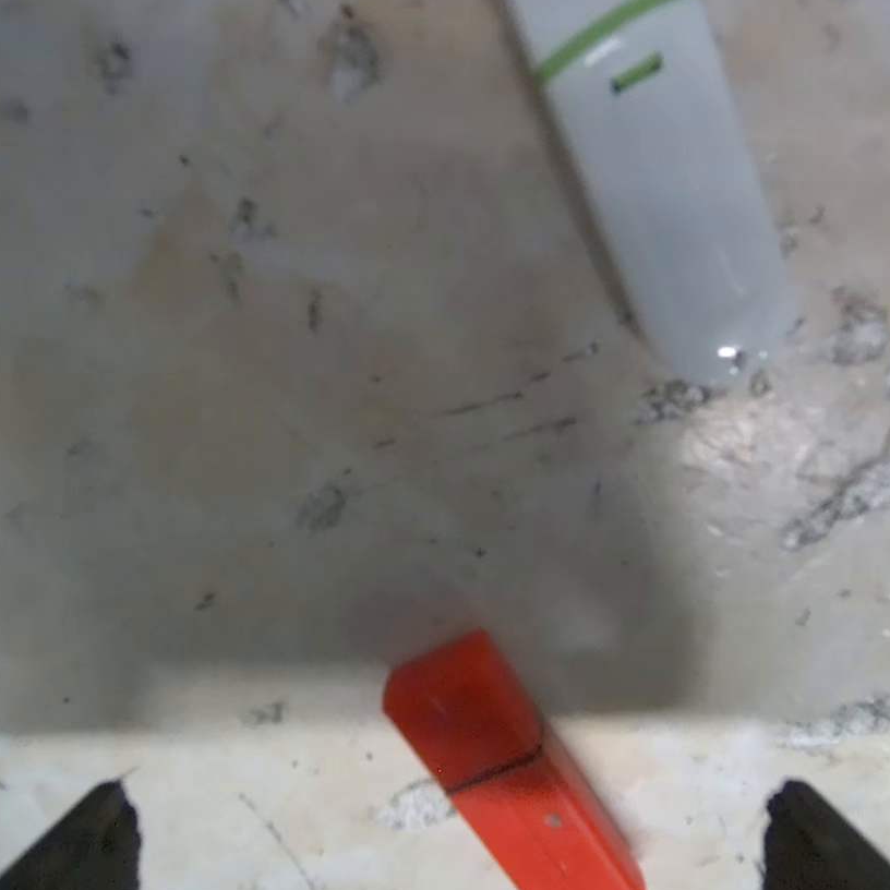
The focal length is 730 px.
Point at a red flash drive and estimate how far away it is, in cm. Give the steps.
Position in the image: (458, 706)
Edges: (469, 825), (571, 757)
Apparent size = sqrt((571 - 469)^2 + (825 - 757)^2) = 123 px
Physical size ≈ 1.8 cm
Depth = focal length * physical size / apparent size = 730 * 1.8 / 123 = 10.7 cm
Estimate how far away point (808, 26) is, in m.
0.08
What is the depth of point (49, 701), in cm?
10.7
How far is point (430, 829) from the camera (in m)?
0.12
